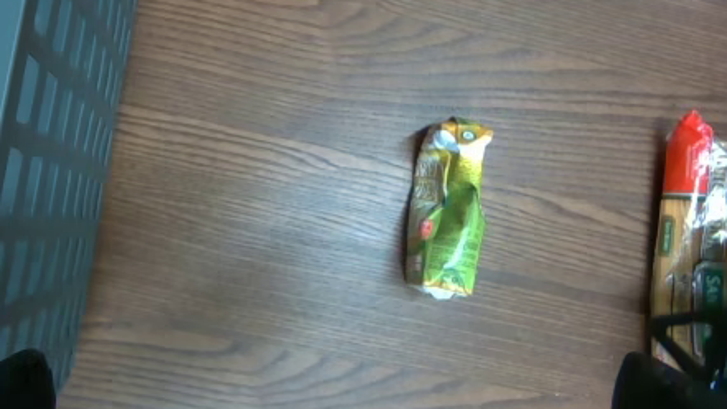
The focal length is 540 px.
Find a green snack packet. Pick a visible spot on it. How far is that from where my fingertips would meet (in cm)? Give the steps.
Where the fingertips would meet: at (321, 381), depth ≈ 9.5 cm
Green snack packet: at (445, 216), depth ≈ 39.3 cm
Ahead = object depth − fingertip depth = 39.3 − 9.5 = 29.8 cm
Right of the fingertips ≈ 8.8 cm
Down from the fingertips ≈ -1.5 cm
Straight-line distance = √(ahead² + right² + down²) = √(29.8² + 8.8² + (-1.5)²) = 31.1 cm
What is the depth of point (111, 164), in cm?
41.1
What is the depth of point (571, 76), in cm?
45.9
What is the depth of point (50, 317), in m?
0.29
